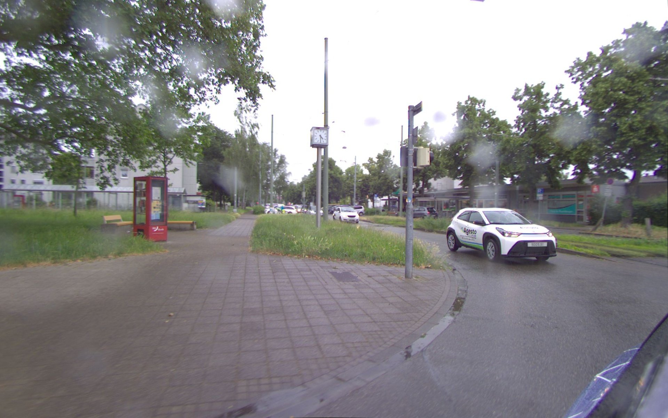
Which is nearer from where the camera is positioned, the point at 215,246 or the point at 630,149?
the point at 215,246

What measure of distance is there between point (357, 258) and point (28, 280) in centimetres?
702

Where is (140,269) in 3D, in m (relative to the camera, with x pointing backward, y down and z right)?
(-7.49, 1.33, -4.11)

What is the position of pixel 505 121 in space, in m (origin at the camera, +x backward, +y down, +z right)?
(-35.73, -8.29, 18.19)

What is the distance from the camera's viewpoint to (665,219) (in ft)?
79.1

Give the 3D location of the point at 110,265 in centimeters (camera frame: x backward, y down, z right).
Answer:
(-766, 130, -485)

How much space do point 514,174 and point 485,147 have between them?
5.61 meters

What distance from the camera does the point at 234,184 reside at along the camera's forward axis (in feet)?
163

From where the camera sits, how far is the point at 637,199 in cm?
2628

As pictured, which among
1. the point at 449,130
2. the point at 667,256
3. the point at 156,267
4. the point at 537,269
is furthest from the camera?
the point at 449,130

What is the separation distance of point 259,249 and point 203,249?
1795 millimetres

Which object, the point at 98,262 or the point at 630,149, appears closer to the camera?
the point at 98,262

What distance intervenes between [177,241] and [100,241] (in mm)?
3073

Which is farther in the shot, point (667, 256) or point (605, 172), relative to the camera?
point (605, 172)

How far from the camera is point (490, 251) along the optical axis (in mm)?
10135

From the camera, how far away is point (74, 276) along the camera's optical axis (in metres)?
6.67

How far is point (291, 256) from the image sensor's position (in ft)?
31.7

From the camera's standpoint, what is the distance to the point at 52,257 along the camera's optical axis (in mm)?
7976

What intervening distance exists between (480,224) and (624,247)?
574cm

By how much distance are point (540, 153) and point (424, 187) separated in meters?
20.9

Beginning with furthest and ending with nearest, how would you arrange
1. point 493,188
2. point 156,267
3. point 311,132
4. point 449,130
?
1. point 449,130
2. point 493,188
3. point 311,132
4. point 156,267

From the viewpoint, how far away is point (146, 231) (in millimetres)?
11775

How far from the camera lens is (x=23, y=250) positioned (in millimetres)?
8020
